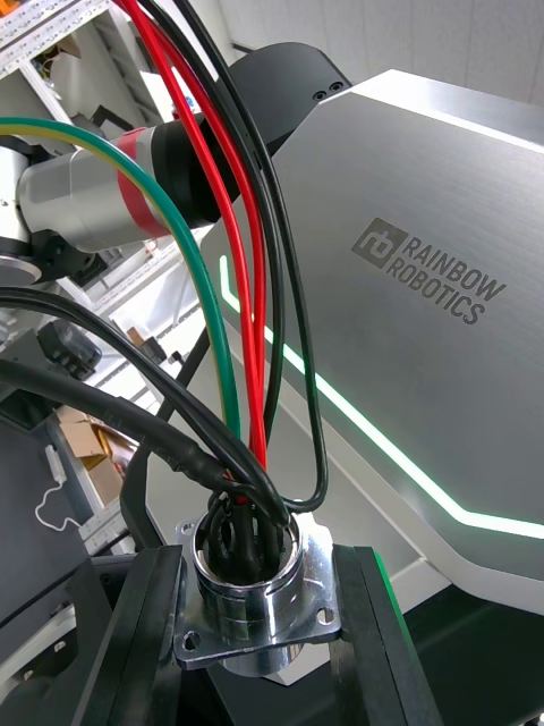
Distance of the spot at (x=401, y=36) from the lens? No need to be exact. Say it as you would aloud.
Three hundred four centimetres.

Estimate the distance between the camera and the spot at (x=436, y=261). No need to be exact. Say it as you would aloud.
Sixteen centimetres.

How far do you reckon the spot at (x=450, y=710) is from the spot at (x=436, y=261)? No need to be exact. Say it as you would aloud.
Fourteen centimetres.

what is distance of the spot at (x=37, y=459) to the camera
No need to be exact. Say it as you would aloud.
Two hundred sixty-one centimetres.

